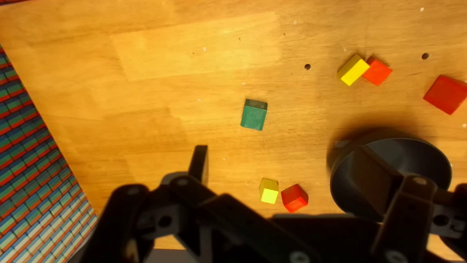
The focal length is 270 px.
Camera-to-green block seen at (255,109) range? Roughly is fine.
roughly 426 mm
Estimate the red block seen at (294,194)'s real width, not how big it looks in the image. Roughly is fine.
roughly 47 mm
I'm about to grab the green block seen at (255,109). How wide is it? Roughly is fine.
roughly 36 mm
